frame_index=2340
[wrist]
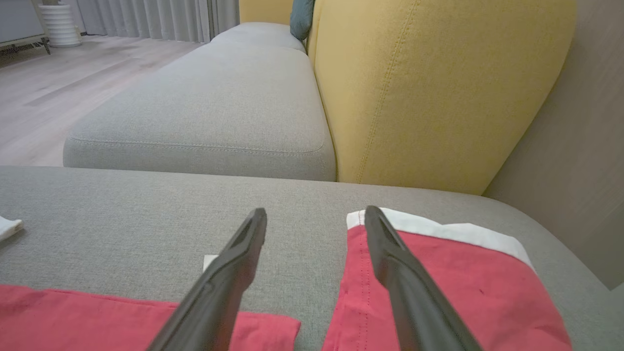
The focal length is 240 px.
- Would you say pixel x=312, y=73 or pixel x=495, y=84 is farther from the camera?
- Pixel x=312, y=73.
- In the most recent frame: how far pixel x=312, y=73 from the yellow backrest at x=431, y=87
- 0.711 m.
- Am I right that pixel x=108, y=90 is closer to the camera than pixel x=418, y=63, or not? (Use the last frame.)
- No.
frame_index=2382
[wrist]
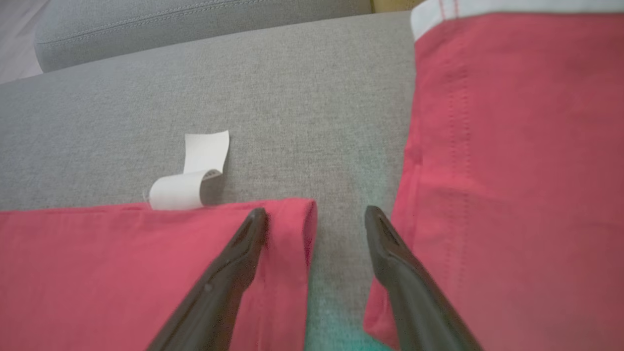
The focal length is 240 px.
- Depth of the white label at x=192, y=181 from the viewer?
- 0.115 m.
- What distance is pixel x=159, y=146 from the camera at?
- 0.151 m.
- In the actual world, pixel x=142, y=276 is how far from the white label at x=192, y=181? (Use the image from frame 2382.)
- 0.048 m.
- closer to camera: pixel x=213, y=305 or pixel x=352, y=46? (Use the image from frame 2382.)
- Pixel x=213, y=305.
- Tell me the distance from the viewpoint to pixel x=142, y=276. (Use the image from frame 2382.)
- 0.103 m.
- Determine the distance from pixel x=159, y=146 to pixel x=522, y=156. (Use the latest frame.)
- 0.180 m.
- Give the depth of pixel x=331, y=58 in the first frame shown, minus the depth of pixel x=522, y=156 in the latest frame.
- 0.674 m.
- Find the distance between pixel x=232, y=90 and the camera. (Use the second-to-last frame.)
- 0.647 m.
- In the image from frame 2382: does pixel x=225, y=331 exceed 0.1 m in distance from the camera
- No.
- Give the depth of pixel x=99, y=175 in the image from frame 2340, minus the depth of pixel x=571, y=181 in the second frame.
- 0.255 m.
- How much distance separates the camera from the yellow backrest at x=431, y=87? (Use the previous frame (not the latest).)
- 0.375 m.
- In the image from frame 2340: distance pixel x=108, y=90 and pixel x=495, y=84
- 2.019 m.
